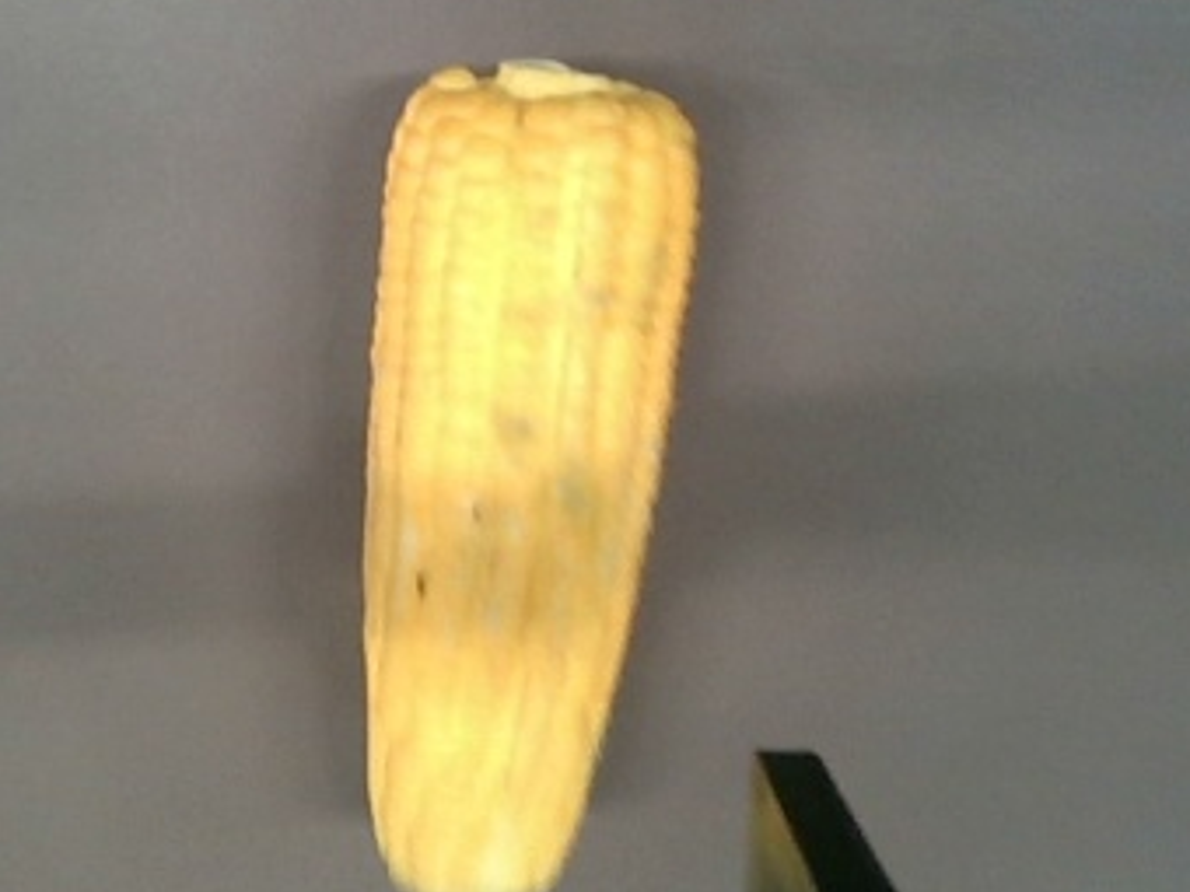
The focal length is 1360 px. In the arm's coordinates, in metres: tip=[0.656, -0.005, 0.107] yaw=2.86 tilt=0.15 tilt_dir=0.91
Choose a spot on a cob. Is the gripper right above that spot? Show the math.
Cob: pixel (516, 477)
Where the gripper would land: (405, 553)
Error right in the picture ~ 0.018 m
Error up in the picture ~ 0.016 m
Picture right, in the arm's axes = (cos(yaw), sin(yaw)) = (cos(2.86), sin(2.86)) = (-0.961, 0.278)
Picture up, in the arm's axes = (-sin(yaw), cos(yaw)) = (-0.278, -0.961)
Move = error right * picture right + error up * picture up = 0.018 * (-0.961, 0.278) + 0.016 * (-0.278, -0.961) = (-0.022, -0.010) m
Target = tip + move = (0.656, -0.005) + (-0.022, -0.010) = (0.634, -0.015) m
Distance to move = sqrt((-0.022)**2 + (-0.010)**2) = 0.024 m
Lined up (within 0.02 m)? 0.024 >= 0.02, so no
